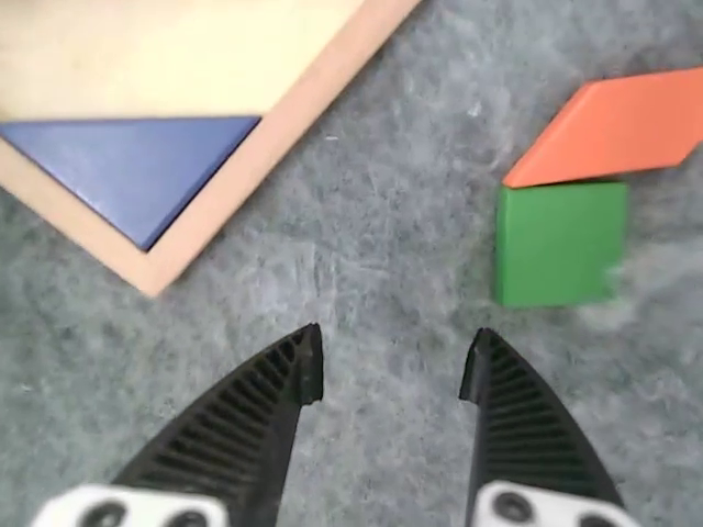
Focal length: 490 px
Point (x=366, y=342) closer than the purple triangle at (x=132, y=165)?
No.
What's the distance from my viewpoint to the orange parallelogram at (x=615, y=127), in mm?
134
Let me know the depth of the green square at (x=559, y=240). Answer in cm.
14.2
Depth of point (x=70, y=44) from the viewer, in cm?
12.8
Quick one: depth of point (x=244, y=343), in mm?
154
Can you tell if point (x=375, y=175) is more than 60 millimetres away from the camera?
Yes.
